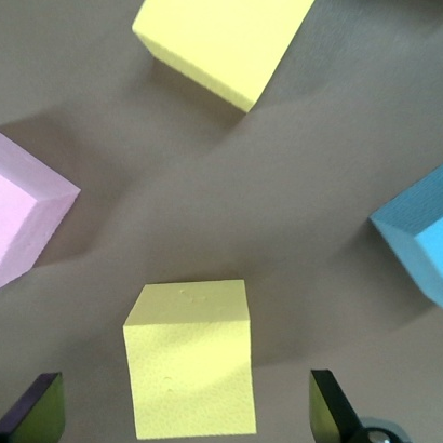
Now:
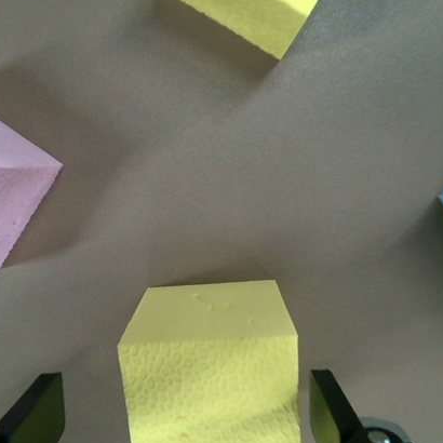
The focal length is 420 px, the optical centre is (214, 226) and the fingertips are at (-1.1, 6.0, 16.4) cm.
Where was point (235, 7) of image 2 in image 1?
[209, 82]
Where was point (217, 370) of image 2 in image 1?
[193, 344]
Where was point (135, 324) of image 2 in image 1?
[136, 311]
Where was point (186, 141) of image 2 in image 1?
[175, 172]
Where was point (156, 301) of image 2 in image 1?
[151, 295]
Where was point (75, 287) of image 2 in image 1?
[89, 283]
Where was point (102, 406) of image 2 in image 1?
[109, 376]
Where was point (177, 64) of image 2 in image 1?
[169, 114]
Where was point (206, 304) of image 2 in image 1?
[189, 297]
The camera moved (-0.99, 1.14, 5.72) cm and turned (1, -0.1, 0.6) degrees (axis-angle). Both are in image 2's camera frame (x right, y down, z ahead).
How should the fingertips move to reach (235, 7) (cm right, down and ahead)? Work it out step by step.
Same point in image 1: (209, 82)
Lens distortion: small
Corrected for the turn = (209, 82) rotated by (-1, 0.1, -0.6) degrees = (208, 90)
Parallax in y = 90 − 7 = 83 px
Pixels from centre = 90 − 226 = -136 px
Depth = (focal length × move down − pixels from centre × move ahead) / parallax = (420 × 1.14 − (-136) × 5.72) / 83 = (478.8 − (-777.92)) / 83 = 1256.72 / 83 = 15.1 cm
Right of the camera = (x − centre x) × depth / focal length = (235 − 214) × 15.1 / 420 = 0.8 cm
Down from the camera = (y − centre y) × depth / focal length = (7 − 226) × 15.1 / 420 = -7.9 cm
From the fingertips = (right, down, depth) − fingertips = (0.8, -7.9, 15.1) − (-1.1, 6.0, 16.4) = (1.9, -13.9, -1.3) cm
Between the fingers? no
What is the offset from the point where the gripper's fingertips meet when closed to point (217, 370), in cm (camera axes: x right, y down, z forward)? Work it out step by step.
Same point in image 1: (193, 344)
Lens distortion: small
Corrected for the turn = (193, 344) rotated by (-1, 0.1, -0.6) degrees = (195, 352)
Parallax in x = 195 − 217 = -22 px
Pixels from centre = 195 − 214 = -19 px
Depth = (focal length × move right − pixels from centre × move ahead) / parallax = (420 × (-0.99) − (-19) × 5.72) / (-22) = (-415.8 − (-108.68)) / (-22) = -307.12 / (-22) = 14.0 cm
Right of the camera = (x − centre x) × depth / focal length = (217 − 214) × 14.0 / 420 = 0.1 cm
Down from the camera = (y − centre y) × depth / focal length = (370 − 226) × 14.0 / 420 = 4.8 cm
From the fingertips = (right, down, depth) − fingertips = (0.1, 4.8, 14.0) − (-1.1, 6.0, 16.4) = (1.2, -1.2, -2.4) cm
Between the fingers? maybe
